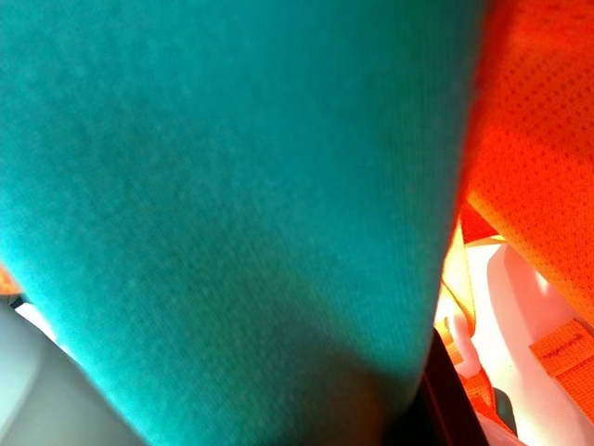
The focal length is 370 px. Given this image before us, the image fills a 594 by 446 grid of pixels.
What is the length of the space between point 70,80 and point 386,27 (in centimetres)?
4.5

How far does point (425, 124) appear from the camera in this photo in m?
0.059

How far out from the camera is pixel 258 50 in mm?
51

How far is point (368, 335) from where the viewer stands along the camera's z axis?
60 millimetres

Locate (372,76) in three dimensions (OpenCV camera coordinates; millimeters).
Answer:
(12, -22, 56)

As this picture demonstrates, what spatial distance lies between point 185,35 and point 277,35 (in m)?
0.013

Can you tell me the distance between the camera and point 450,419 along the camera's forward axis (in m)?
0.059

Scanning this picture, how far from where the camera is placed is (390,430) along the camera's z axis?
0.204 feet

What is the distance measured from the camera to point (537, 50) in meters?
0.108

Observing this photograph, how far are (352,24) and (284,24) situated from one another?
10 millimetres

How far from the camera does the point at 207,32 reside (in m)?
0.049

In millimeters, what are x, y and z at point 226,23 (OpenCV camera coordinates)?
(-9, -27, 49)

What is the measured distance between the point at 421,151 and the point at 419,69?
0.013 metres

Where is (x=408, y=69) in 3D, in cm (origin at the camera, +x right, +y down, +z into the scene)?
(1.8, -2.4, 5.6)

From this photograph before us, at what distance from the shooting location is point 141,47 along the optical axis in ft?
0.159

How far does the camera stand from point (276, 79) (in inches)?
2.09

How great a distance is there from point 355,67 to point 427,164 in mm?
19
